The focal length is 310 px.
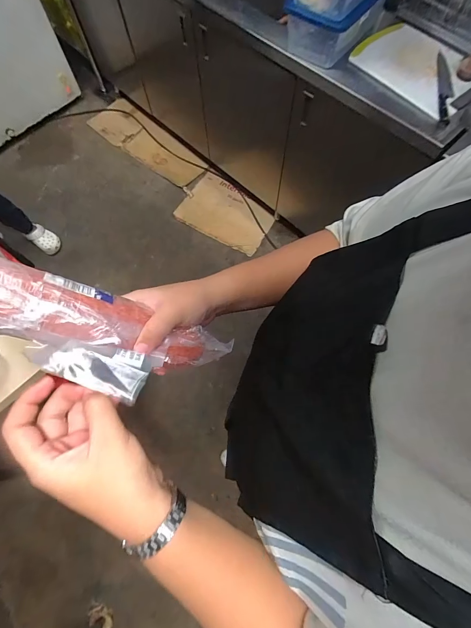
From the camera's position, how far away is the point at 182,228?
179.5 cm

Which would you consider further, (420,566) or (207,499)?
(207,499)

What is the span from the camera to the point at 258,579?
0.25 meters

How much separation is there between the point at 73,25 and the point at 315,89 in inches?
74.93

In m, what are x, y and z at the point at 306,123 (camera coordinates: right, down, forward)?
(0.249, -0.669, 1.088)

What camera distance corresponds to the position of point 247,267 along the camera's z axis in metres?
0.38

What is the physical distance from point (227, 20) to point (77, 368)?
127.3 cm

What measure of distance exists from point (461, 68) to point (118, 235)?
1579 mm

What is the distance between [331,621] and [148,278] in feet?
5.04

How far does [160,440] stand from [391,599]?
1.25 m

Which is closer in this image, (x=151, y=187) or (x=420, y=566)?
(x=420, y=566)

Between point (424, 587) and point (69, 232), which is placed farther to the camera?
point (69, 232)

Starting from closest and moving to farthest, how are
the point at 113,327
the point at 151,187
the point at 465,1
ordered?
the point at 113,327 → the point at 465,1 → the point at 151,187

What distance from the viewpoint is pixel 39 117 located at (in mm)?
1923

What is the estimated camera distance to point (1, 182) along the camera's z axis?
177.7 cm

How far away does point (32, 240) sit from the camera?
5.264 feet

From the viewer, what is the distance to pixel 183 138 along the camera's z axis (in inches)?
72.36

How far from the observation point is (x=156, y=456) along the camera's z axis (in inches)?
49.70

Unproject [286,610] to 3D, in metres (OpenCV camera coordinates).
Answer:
(0.041, 0.238, 0.248)

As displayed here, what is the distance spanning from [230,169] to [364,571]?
5.359ft

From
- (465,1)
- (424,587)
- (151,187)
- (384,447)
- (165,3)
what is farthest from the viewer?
(151,187)

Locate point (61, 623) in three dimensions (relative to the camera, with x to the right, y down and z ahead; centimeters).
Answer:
(-59.2, 105.0, 105.1)

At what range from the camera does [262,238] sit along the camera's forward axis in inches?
65.49
